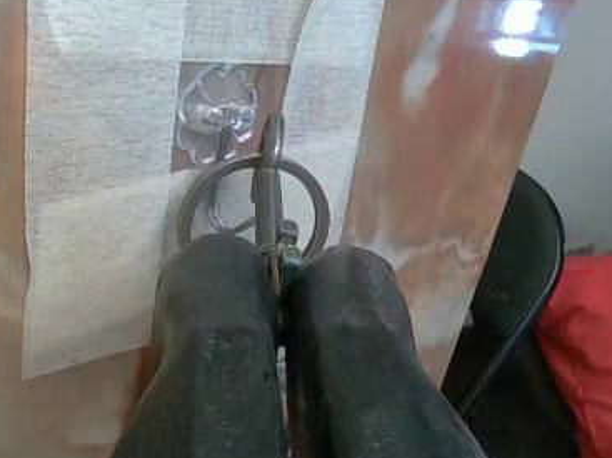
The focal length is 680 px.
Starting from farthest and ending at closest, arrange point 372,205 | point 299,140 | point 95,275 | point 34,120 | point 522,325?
point 522,325 → point 372,205 → point 299,140 → point 95,275 → point 34,120

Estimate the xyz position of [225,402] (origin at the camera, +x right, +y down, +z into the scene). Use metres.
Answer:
(-0.007, 0.016, 0.062)

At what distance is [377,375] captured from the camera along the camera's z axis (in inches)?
2.68

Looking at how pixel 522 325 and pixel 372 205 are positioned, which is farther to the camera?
pixel 522 325

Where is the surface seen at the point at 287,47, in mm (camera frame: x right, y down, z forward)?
(-4, -38, 143)

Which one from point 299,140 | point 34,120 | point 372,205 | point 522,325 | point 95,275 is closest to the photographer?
point 34,120

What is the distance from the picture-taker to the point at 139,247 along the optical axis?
0.440ft

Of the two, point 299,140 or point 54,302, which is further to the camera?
point 299,140

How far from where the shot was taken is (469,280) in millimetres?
267

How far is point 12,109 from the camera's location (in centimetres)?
10.3

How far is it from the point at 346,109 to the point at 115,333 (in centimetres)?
7.6

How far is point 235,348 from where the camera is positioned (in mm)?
71

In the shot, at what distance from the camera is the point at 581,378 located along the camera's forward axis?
85.5 cm

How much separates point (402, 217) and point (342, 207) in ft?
0.106

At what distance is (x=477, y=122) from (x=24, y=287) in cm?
15.0

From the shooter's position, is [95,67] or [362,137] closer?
[95,67]

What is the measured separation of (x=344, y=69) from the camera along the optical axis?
0.160 metres

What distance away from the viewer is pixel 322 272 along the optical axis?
0.323ft

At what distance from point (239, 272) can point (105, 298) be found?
46 mm

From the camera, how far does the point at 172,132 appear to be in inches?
5.08

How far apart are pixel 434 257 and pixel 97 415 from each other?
131mm

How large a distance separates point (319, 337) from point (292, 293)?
26 millimetres

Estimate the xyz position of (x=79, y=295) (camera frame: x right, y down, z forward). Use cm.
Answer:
(-4.4, 1.3, 12.8)
